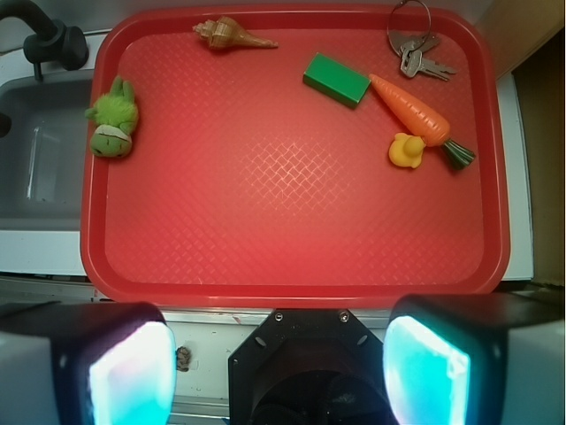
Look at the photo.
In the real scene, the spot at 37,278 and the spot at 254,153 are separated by two hundred seventy-seven millimetres, point to point.
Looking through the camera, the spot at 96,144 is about two hundred seventy-eight millimetres away.
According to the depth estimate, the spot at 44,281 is three hundred four millimetres from the camera.
